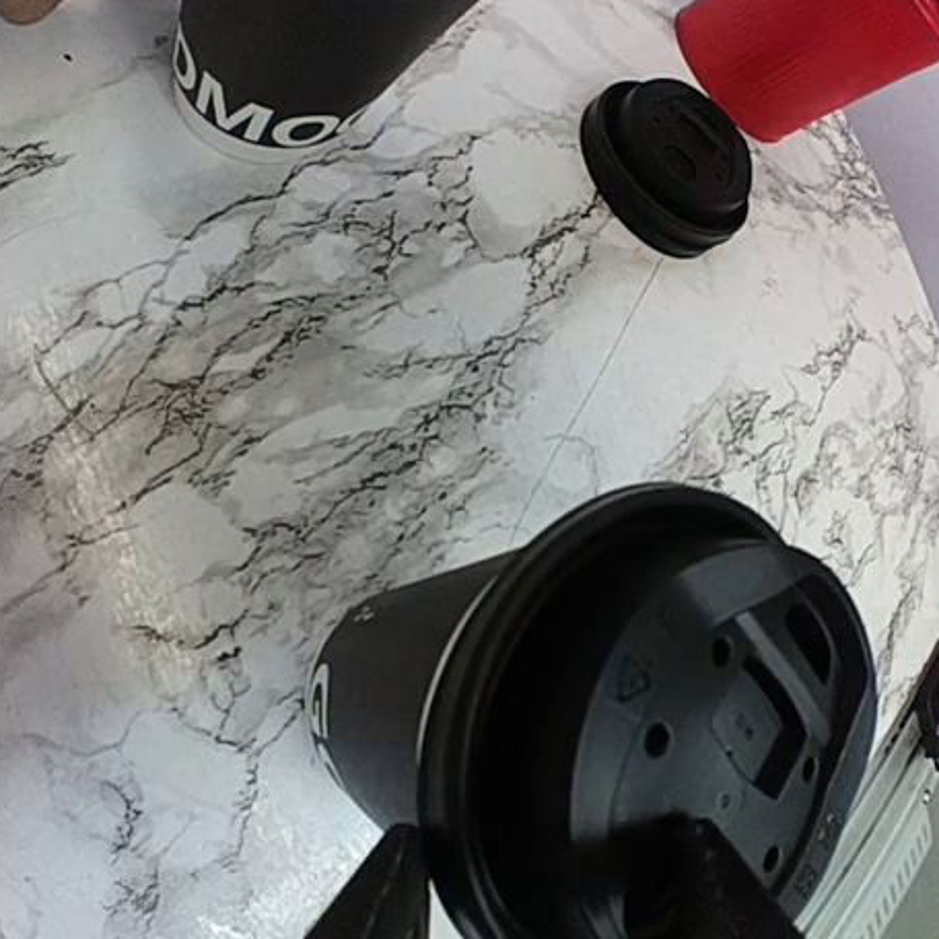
the takeout coffee at column 594, row 746 fingertip range = 2.6 cm
end effector approach distance the red holder at column 820, row 46 = 30.7 cm
the red holder at column 820, row 46 L/R of the gripper = Right
gripper-frame up/down to the red holder at column 820, row 46 = Up by 17.8 cm
